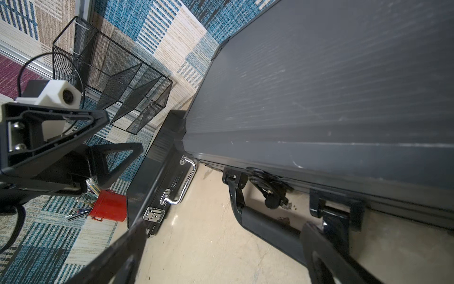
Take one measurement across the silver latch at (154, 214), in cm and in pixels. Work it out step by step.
True size ≈ 4.1 cm
Opposite edges: (145, 212), (163, 217)
Size in the image = √((163 - 145)² + (217 - 212)²) = 19 px
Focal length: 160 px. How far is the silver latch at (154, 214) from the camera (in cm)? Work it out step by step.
Distance from the camera = focal length · true size / size in the image = 160 · 4.1 / 19 = 34.5 cm
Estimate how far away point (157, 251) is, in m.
0.356
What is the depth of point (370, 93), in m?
0.080
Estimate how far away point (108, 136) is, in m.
0.796
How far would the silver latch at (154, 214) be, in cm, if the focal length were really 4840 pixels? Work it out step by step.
Distance from the camera = focal length · true size / size in the image = 4840 · 4.1 / 19 = 1044.4 cm
